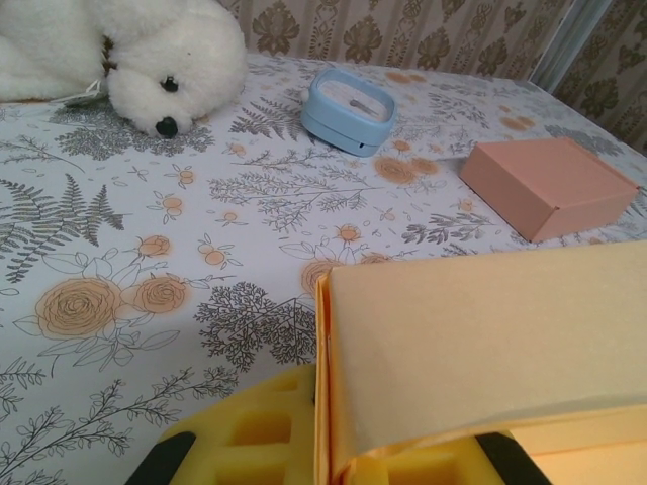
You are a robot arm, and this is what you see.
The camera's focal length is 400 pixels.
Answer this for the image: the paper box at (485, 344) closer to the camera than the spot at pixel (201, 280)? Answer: Yes
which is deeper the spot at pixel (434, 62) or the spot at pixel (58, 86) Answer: The spot at pixel (434, 62)
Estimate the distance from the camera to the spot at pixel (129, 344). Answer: ~20.4 centimetres
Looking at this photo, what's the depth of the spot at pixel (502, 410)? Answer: ~5.4 centimetres
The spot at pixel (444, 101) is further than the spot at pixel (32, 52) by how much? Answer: ~26.8 centimetres
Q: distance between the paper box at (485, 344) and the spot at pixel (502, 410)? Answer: ~1.1 centimetres
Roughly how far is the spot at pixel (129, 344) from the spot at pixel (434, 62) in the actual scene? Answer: ~67.7 centimetres
